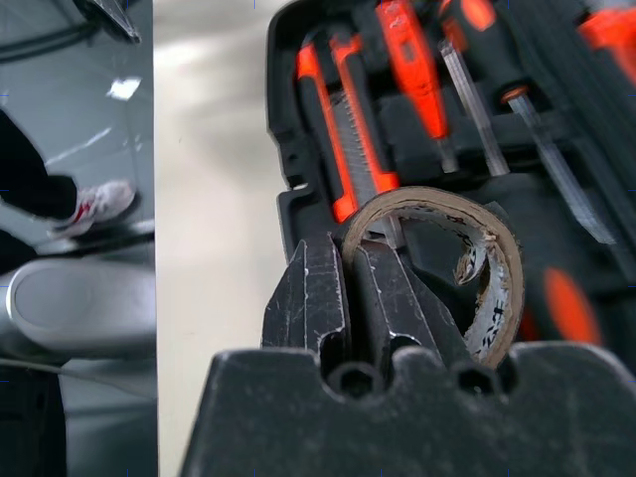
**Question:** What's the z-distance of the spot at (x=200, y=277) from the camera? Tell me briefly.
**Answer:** Its depth is about 19.5cm.

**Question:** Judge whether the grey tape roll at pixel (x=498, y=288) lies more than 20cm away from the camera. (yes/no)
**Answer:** no

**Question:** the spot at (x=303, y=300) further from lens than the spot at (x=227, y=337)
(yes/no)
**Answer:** no

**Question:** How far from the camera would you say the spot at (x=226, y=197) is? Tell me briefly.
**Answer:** The camera is 21.5cm from the spot at (x=226, y=197).

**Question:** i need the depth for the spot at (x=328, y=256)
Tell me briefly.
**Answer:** I'd estimate 8.3cm.

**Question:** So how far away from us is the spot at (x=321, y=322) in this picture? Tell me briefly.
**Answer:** Roughly 6.4cm.

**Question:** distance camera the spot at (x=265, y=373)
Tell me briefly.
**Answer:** Around 5.7cm.

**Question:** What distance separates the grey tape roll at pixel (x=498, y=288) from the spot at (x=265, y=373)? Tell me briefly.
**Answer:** About 7.2cm, straight-line.

